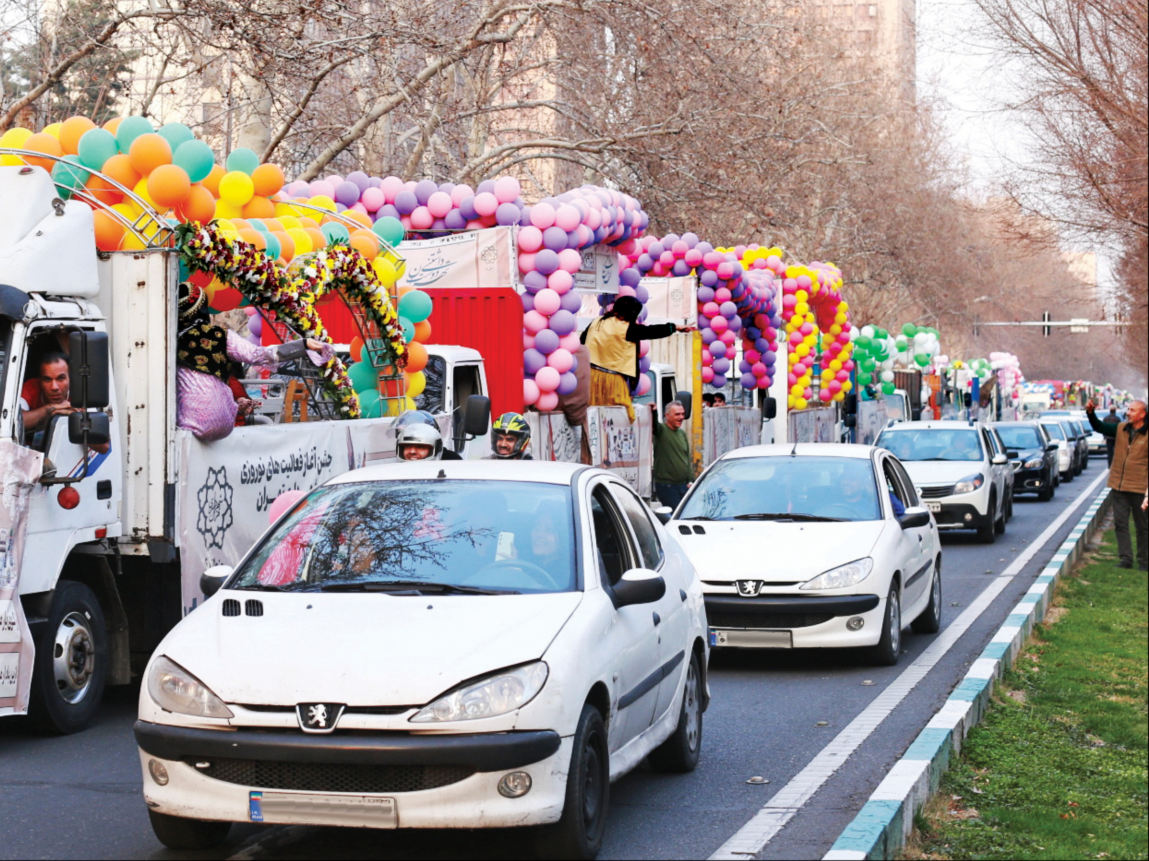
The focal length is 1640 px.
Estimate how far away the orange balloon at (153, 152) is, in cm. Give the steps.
Opposite edges: (130, 162), (168, 143)
Physical span ≈ 27.6 cm
Span in the image = √((168 - 130)² + (162 - 143)²) = 42 px
Depth = focal length · physical span / span in the image = 1640 · 27.6 / 42 = 1077.7 cm
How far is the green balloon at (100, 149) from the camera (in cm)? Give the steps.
Opposite edges: (98, 127), (98, 170)
Physical span ≈ 28.7 cm
Span in the image = 170 - 127 = 43 px
Depth = focal length · physical span / span in the image = 1640 · 28.7 / 43 = 1094.6 cm
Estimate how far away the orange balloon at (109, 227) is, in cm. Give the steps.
Opposite edges: (104, 210), (104, 252)
Physical span ≈ 25.4 cm
Span in the image = 252 - 210 = 42 px
Depth = focal length · physical span / span in the image = 1640 · 25.4 / 42 = 991.8 cm
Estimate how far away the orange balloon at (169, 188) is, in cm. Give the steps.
Opposite edges: (170, 163), (170, 208)
Physical span ≈ 27.9 cm
Span in the image = 208 - 163 = 45 px
Depth = focal length · physical span / span in the image = 1640 · 27.9 / 45 = 1016.8 cm
